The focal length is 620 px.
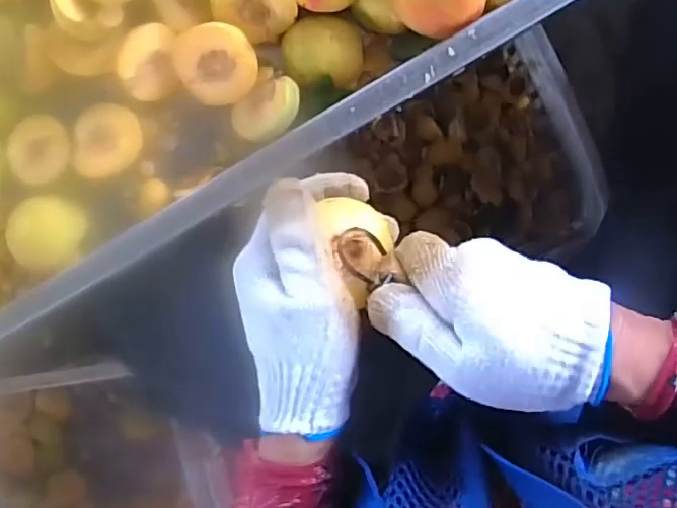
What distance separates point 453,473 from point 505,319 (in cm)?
9.6

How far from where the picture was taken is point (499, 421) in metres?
0.35

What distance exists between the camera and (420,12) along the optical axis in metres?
0.41

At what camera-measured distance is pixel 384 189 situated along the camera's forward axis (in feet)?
2.08

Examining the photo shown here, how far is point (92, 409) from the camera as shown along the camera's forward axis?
946mm

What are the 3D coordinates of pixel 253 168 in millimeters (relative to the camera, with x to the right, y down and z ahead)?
(-58, -59, 427)

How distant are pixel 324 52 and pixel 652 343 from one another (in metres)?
0.29

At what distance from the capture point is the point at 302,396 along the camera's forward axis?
1.032ft

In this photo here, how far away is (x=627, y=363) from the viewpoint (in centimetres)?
27.9

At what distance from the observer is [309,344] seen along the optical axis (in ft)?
1.00

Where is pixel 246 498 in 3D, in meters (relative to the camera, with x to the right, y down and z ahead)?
(-0.048, 0.144, 0.345)

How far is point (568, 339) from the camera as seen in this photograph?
10.99 inches

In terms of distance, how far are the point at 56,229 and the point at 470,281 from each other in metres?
0.34

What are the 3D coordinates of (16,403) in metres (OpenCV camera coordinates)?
(-0.534, 0.263, 0.935)

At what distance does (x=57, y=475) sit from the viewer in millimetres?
932
